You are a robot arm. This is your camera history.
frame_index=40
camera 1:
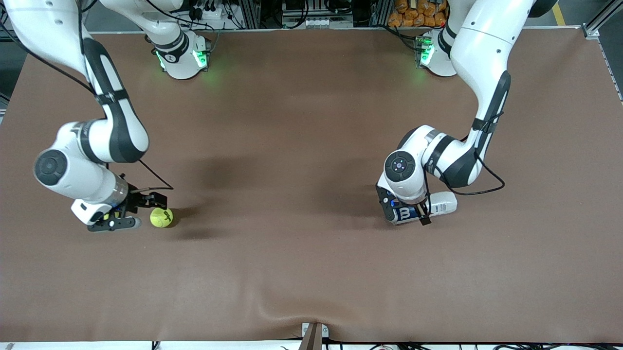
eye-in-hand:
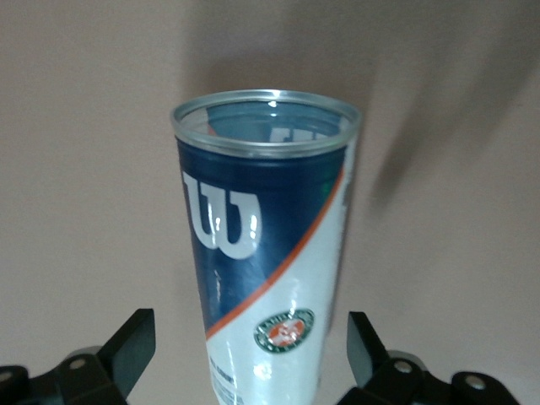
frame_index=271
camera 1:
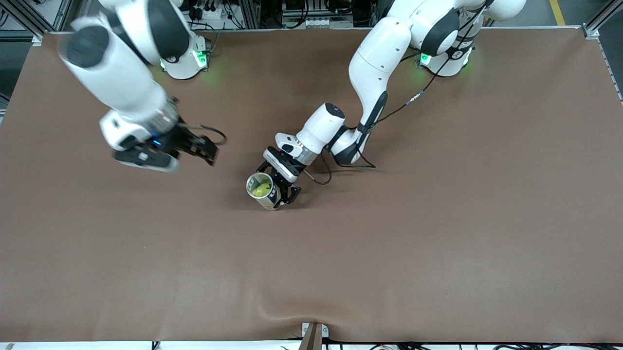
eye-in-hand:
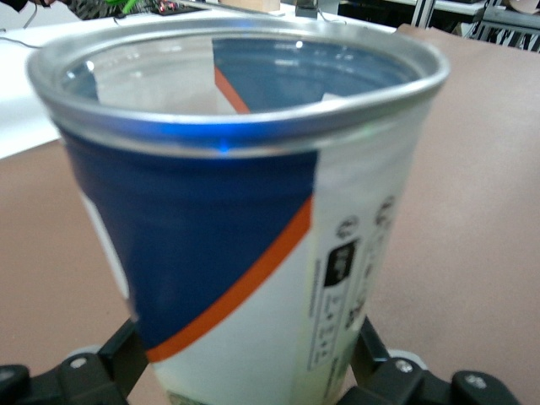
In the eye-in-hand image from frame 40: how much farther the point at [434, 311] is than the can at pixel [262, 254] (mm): 102
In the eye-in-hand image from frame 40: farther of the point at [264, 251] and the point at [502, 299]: point at [502, 299]
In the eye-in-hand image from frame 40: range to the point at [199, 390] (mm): 323
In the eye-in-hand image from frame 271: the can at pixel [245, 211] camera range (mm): 77
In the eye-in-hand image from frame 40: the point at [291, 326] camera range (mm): 148
